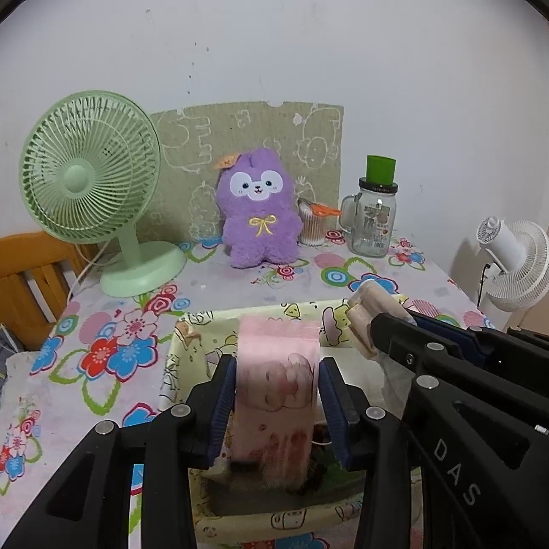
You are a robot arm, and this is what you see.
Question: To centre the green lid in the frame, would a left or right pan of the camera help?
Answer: right

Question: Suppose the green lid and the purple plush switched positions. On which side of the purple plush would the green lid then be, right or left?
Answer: left

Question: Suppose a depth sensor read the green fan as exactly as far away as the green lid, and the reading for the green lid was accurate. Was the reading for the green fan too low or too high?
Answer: too high

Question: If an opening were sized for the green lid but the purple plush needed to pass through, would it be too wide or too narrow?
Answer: too narrow

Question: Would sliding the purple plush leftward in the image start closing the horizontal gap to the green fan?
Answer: yes

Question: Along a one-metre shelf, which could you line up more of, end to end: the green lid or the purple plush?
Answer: the green lid

